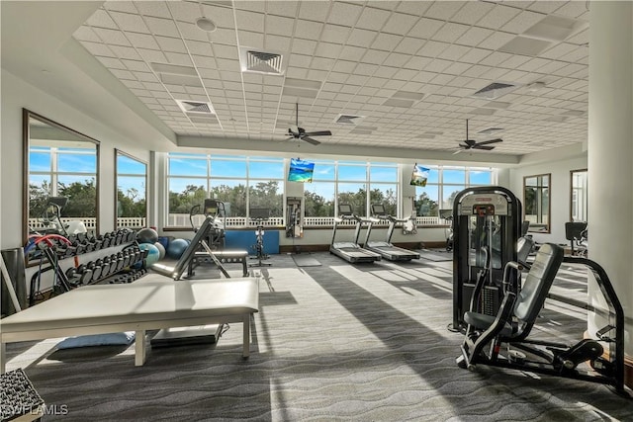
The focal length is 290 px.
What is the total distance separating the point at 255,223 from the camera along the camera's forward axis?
10.1 meters

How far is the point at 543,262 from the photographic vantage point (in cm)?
229

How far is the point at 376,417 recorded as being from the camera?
6.31 ft

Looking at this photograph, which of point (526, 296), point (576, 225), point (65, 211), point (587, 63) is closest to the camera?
point (526, 296)

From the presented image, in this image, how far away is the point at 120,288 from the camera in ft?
10.8

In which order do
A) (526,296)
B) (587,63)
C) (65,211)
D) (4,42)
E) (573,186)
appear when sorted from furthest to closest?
(573,186), (65,211), (587,63), (4,42), (526,296)

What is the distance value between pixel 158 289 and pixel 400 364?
262 cm

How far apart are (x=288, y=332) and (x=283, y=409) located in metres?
1.28

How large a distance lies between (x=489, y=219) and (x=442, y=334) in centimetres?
141

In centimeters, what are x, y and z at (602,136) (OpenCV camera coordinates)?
(237, -61, 241)

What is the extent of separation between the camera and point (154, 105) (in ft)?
19.4

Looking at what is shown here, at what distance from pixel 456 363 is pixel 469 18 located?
3.55 meters

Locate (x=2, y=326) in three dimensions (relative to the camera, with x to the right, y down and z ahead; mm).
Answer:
(-2402, 885, 2227)

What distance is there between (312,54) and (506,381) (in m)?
4.15

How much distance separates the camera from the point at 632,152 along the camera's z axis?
7.22 ft

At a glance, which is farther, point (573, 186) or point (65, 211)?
point (573, 186)

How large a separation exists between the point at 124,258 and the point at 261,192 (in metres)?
5.45

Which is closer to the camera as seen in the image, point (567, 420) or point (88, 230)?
point (567, 420)

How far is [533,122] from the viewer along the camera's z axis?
6.94 meters

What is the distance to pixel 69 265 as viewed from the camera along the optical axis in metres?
4.84

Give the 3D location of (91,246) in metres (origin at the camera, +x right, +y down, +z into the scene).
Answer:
(-3.64, 0.58, 4.71)

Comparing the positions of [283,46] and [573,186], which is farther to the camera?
[573,186]

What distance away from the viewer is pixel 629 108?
2.22m
